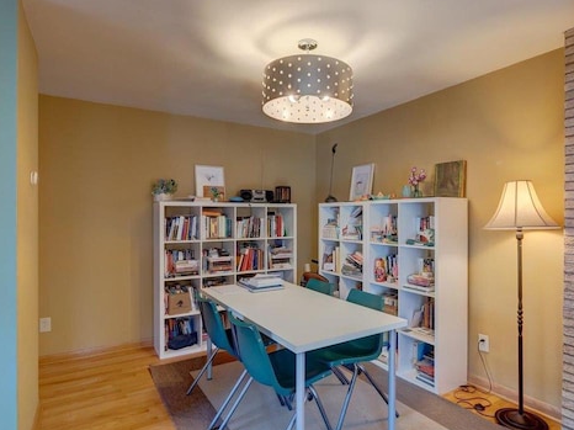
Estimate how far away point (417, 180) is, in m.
3.137
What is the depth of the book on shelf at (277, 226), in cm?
402.3
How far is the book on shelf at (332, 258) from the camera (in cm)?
377.7
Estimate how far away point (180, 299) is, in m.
3.408
